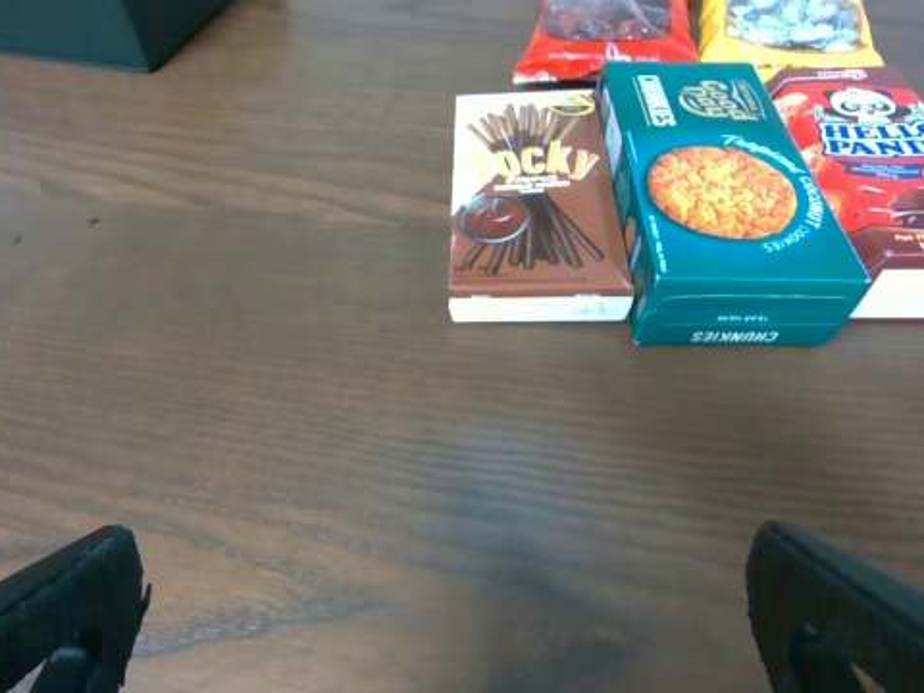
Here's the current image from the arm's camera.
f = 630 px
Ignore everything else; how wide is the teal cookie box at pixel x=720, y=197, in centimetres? The estimated width of the teal cookie box at pixel x=720, y=197 is 7.8 centimetres.
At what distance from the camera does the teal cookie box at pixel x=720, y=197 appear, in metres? The teal cookie box at pixel x=720, y=197 appears at a camera distance of 0.249 metres.
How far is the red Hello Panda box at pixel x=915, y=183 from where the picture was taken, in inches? The red Hello Panda box at pixel x=915, y=183 lies at roughly 10.3 inches from the camera.
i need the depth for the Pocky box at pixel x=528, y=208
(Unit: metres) The Pocky box at pixel x=528, y=208 is at a depth of 0.278 metres.
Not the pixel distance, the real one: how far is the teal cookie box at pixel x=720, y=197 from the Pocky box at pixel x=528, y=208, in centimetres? The Pocky box at pixel x=528, y=208 lies at a distance from the teal cookie box at pixel x=720, y=197 of about 7.8 centimetres.
